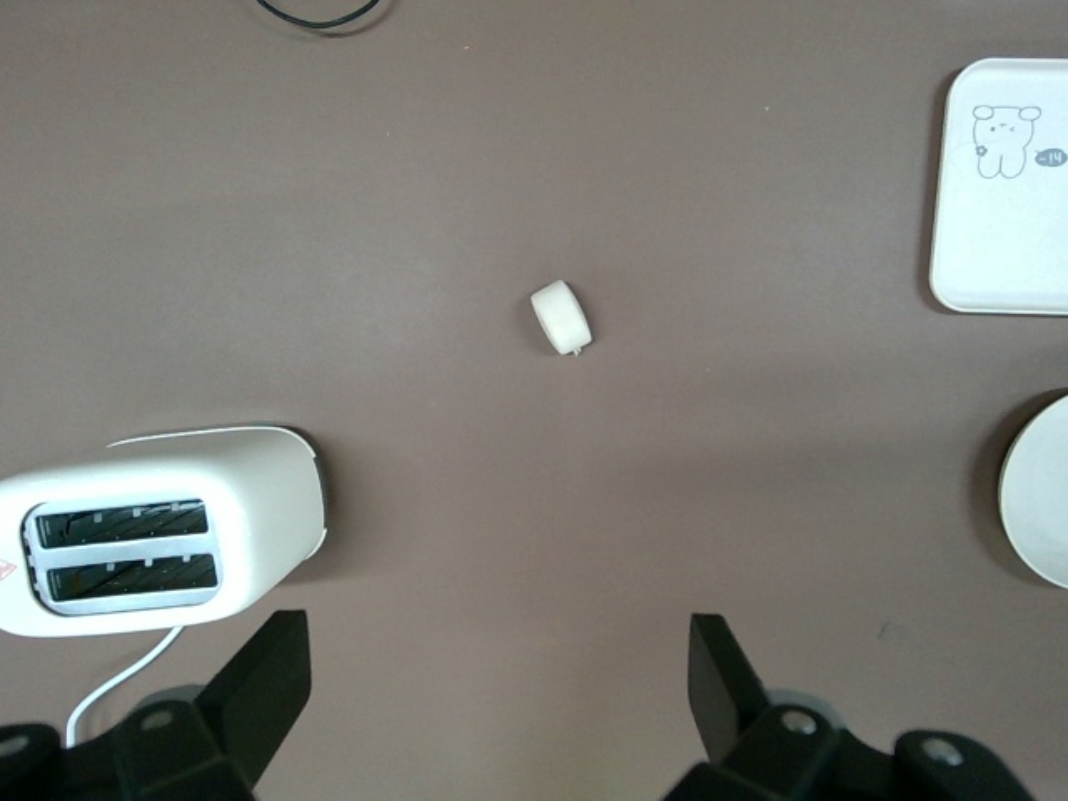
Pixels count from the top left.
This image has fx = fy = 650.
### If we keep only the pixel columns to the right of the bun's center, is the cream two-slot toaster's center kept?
no

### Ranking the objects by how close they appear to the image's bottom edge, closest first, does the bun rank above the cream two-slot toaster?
no

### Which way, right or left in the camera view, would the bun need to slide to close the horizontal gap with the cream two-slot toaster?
left

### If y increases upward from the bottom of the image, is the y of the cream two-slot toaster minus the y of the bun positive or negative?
negative

